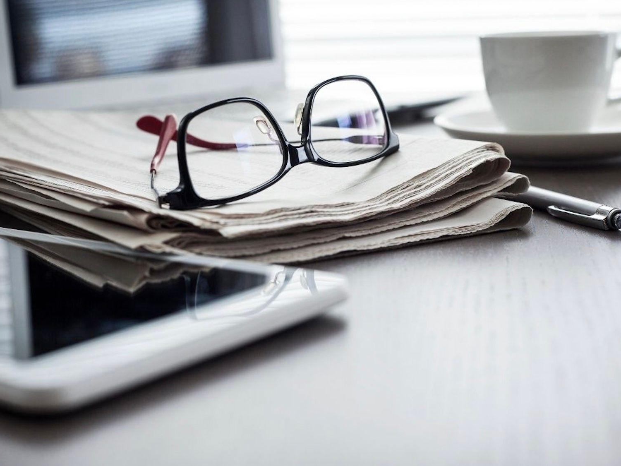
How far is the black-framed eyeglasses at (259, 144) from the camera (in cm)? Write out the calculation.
Endpoints: (149, 169), (389, 120)
Real size ~ 17.1 cm
Apparent size = sqrt((389 - 149)**2 + (169 - 120)**2) = 245 px
Focal length ~ 750 px
Distance = focal length * real size / apparent size = 750 * 17.1 / 245 = 52.3 cm
